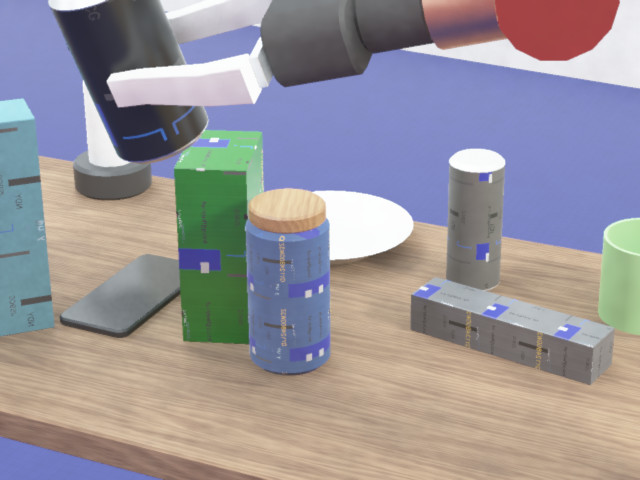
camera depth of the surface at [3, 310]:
4.5 ft
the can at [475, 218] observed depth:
4.7 ft
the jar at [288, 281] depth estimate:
4.2 ft
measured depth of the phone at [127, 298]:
4.7 ft
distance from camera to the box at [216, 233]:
4.4 ft
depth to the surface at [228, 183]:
4.3 ft
